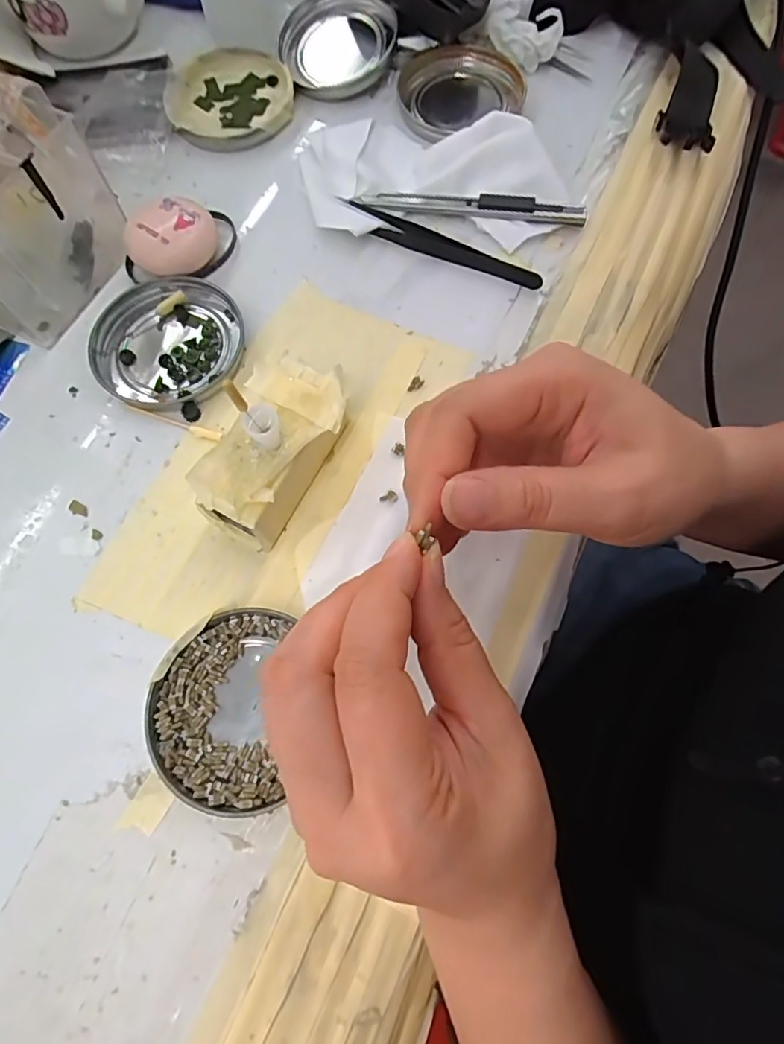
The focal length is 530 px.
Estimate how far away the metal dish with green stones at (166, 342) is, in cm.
28.5
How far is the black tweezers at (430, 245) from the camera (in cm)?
29.9
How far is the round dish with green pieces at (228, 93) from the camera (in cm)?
34.1
